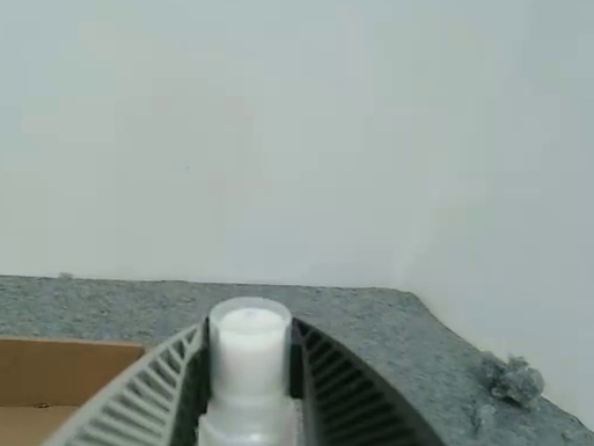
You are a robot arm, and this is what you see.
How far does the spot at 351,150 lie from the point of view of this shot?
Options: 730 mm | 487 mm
730 mm
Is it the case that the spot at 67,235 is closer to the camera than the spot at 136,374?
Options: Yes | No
No
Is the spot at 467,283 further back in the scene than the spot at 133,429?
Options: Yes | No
Yes
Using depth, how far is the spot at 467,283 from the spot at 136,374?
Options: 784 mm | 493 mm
784 mm
